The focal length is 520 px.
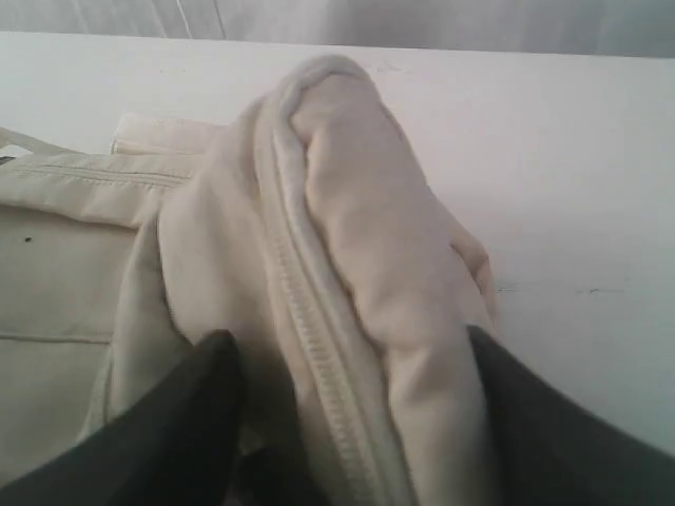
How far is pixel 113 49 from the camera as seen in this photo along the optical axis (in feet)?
1.922

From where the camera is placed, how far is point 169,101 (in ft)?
1.628

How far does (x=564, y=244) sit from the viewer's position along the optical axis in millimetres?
326

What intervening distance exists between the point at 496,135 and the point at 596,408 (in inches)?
13.22

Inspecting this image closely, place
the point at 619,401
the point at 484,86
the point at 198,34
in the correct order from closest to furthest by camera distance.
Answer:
the point at 619,401, the point at 484,86, the point at 198,34

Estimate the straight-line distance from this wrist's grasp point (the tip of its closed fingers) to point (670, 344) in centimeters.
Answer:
23.2

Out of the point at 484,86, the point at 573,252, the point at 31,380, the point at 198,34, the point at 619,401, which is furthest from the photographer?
the point at 198,34

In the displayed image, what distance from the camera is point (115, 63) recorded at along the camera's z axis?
22.09 inches

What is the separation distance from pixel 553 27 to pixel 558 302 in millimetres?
358

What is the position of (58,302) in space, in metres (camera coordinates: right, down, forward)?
(-0.123, 0.032, 0.233)

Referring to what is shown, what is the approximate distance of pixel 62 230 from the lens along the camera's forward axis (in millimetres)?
264

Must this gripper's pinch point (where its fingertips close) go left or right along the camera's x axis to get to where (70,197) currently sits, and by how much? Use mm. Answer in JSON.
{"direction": "left", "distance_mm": 138}

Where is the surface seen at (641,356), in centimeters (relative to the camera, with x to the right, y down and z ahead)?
(15.7, 6.5, 27.0)

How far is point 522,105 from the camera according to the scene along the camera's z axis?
16.82 inches

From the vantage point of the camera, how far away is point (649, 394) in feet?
0.279

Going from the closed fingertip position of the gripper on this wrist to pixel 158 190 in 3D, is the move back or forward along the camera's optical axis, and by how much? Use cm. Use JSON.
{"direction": "forward", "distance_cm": 15.1}

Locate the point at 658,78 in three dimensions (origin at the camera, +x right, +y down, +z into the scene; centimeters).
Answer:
(26.5, -12.5, 43.1)

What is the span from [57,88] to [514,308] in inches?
19.48

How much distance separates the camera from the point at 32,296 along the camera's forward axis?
0.773ft

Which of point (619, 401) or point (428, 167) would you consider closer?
point (619, 401)

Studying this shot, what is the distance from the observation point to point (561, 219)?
339 mm

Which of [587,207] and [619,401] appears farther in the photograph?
[587,207]

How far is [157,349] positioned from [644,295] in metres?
0.274

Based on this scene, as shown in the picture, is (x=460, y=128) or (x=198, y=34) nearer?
(x=460, y=128)

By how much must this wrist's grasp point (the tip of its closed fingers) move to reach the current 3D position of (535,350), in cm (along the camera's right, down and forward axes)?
(10.4, 3.0, 15.9)

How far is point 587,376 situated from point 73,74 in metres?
0.593

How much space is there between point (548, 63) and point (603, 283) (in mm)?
243
